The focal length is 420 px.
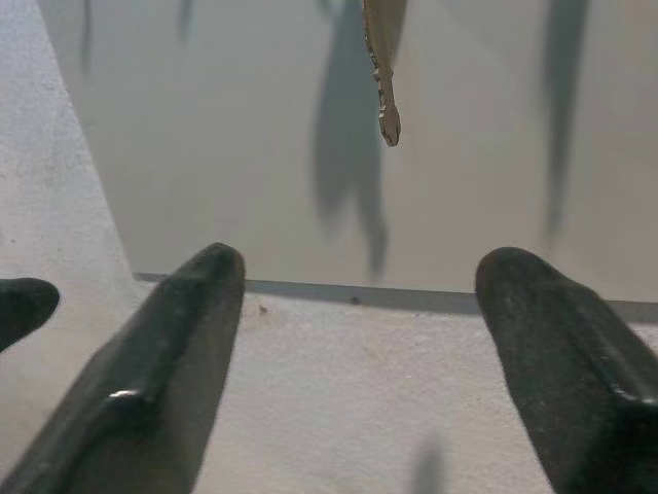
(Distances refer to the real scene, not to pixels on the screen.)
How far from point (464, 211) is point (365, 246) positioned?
39 mm

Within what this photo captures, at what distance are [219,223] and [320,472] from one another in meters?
0.152

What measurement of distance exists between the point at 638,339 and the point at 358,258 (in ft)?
0.344

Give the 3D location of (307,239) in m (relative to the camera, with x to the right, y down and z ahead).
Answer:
(-0.008, -0.001, 0.168)

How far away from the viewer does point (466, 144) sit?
4.94 inches

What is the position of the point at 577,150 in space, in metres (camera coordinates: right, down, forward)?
(0.069, -0.025, 0.114)

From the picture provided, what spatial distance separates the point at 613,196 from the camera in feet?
0.375

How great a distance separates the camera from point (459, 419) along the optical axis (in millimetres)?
173

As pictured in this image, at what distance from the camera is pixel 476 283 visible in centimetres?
10.7

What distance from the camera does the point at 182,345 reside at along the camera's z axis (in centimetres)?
6.2

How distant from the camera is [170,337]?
62 mm

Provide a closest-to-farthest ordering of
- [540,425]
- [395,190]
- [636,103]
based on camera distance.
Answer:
[540,425] < [636,103] < [395,190]

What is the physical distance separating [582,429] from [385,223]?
0.096 m

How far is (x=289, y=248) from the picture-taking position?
175 mm

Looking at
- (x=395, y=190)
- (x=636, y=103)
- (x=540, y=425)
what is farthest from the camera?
(x=395, y=190)

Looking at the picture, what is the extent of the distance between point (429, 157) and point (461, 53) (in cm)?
3.1

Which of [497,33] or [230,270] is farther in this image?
[497,33]

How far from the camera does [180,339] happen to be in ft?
0.204

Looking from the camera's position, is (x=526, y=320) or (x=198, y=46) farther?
(x=198, y=46)

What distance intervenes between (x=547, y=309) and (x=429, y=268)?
7.8 centimetres

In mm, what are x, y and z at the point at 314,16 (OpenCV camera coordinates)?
(-4, -71, 131)

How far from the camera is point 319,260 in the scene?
171mm

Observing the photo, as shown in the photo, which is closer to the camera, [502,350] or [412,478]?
[502,350]
